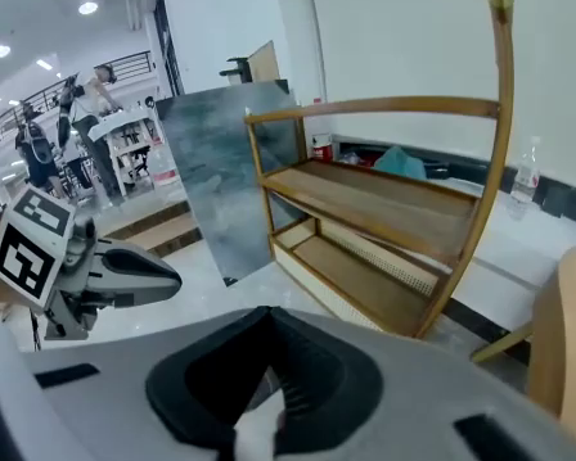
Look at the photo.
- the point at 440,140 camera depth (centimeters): 51.6
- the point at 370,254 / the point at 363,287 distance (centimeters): 14.4
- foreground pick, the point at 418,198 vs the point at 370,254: point at 418,198
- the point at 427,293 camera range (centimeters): 63.6
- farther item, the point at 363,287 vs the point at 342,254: point at 342,254
